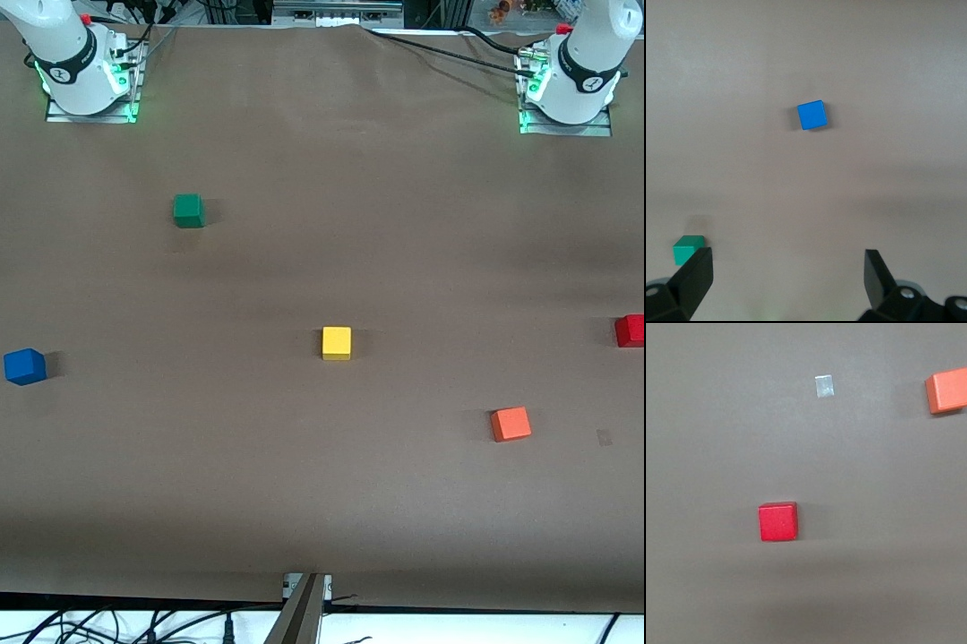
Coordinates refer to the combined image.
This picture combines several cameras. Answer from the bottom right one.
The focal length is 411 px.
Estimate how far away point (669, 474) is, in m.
0.605
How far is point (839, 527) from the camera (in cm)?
62.1
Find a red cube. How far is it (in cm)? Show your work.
Pixel: (779, 521)
Edge pixels: (757, 523), (798, 521)
Apparent size = sqrt((798 - 757)**2 + (523 - 521)**2) = 41 px
Physical size ~ 5.5 cm
Distance = focal length * physical size / apparent size = 411 * 5.5 / 41 = 55.1 cm
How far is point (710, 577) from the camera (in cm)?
62.8
